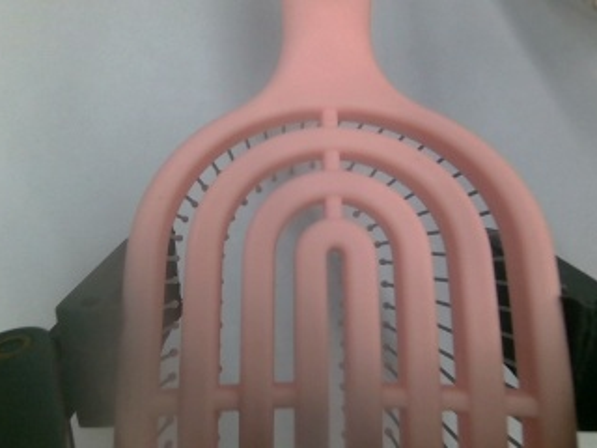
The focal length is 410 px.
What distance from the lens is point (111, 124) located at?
6.43 inches

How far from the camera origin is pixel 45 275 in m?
0.16

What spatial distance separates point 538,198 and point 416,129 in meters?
0.11

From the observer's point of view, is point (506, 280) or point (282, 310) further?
point (282, 310)

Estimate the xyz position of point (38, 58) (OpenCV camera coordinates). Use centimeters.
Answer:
(-10.9, -6.9, 16.5)

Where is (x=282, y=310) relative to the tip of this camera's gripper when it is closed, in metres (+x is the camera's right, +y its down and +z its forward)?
(-0.011, 0.027, 0.044)

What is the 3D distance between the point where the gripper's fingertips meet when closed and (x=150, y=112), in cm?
9.9

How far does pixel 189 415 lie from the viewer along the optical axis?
0.06 meters

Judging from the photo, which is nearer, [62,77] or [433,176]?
[433,176]

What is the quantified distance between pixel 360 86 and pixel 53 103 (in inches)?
5.57

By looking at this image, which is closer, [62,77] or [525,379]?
[525,379]

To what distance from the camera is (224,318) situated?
154 mm

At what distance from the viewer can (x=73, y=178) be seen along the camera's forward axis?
6.33 inches

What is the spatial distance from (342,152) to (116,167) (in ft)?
0.39

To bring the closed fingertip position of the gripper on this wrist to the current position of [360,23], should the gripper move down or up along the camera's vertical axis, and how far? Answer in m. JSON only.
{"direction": "up", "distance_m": 0.049}

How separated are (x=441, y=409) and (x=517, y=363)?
18 mm

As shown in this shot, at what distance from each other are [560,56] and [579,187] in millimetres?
56

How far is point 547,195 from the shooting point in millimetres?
166

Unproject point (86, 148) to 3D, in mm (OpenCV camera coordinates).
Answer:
(-87, -31, 162)

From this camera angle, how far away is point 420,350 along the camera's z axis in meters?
0.07

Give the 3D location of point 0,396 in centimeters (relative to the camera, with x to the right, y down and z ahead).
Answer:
(-4.0, 2.3, 5.3)

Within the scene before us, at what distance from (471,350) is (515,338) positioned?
0.01 m

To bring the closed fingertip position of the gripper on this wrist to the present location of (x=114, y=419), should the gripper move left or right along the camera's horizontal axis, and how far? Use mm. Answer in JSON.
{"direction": "left", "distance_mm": 35}

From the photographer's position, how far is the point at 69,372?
0.07 m

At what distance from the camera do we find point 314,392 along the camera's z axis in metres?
0.06
